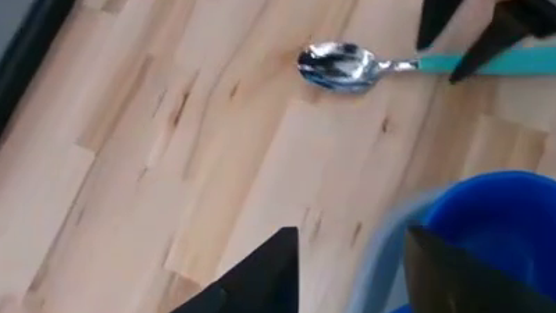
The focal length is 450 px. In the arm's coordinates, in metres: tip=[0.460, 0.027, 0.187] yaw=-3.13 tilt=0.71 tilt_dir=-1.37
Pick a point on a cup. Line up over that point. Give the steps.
Cup: at (520, 248)
Spot straight below the gripper: (377, 298)
Offset right in the image: about 0.082 m
Offset up in the image: about 0.026 m
Image right, in the arm's axes = (cos(yaw), sin(yaw)) = (cos(-3.13), sin(-3.13)) = (-1.000, -0.012)
Image up, in the arm's axes = (-sin(yaw), cos(yaw)) = (0.012, -1.000)
Move = offset right * image right + offset up * image up = 0.082 * (-1.000, -0.012) + 0.026 * (0.012, -1.000) = (-0.082, -0.027) m
Goal = tip + move = (0.460, 0.027) + (-0.082, -0.027) = (0.378, 0.000) m
Length of the move = sqrt((-0.082)^2 + (-0.027)^2) = 0.086 m
Already lined up (within 0.02 m)? 0.086 >= 0.02, so no
